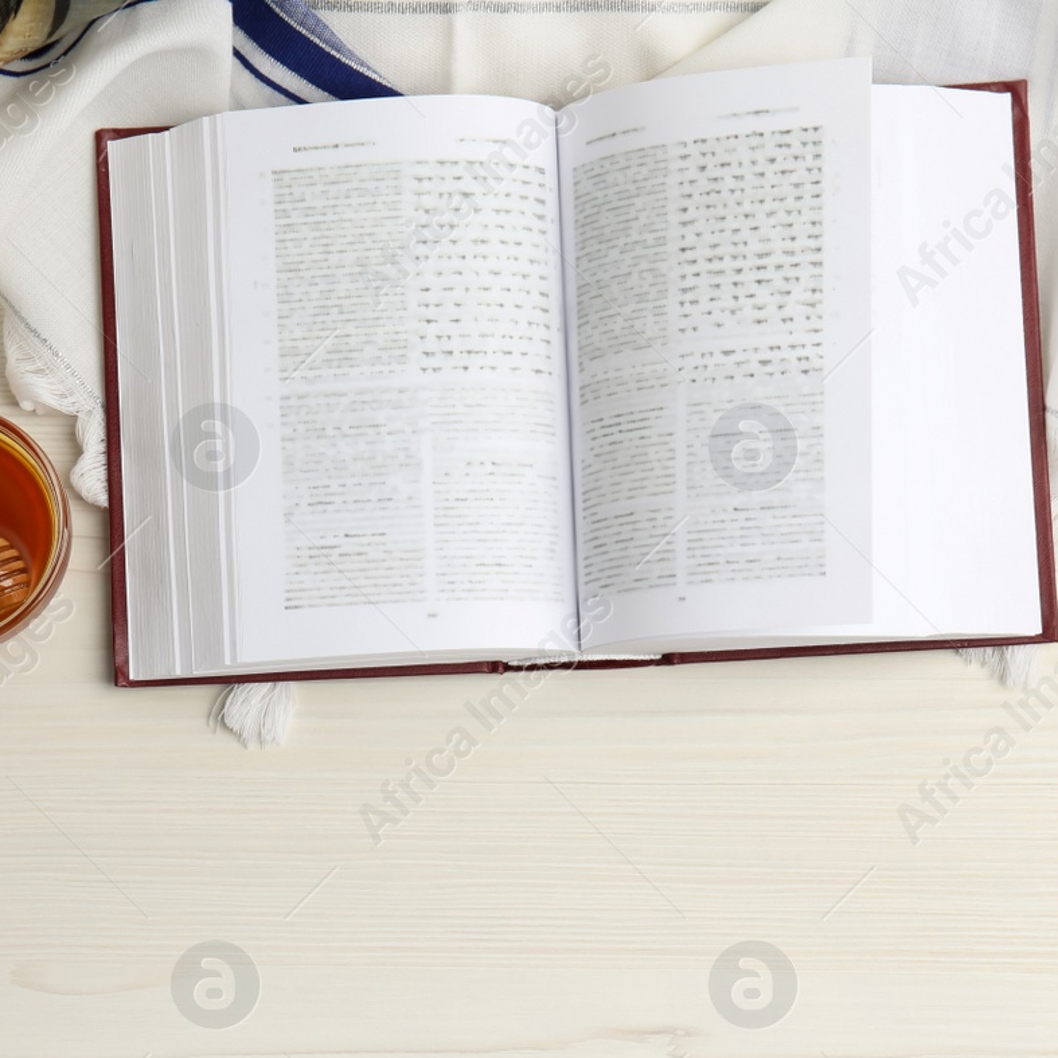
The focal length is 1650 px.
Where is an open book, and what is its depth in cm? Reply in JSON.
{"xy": [577, 377], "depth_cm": 54.6}
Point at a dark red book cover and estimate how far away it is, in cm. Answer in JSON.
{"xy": [496, 667], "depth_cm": 55.9}
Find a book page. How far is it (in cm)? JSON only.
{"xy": [721, 354], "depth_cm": 52.6}
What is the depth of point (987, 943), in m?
0.552
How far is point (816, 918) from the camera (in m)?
0.553
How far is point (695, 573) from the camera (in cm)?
52.5
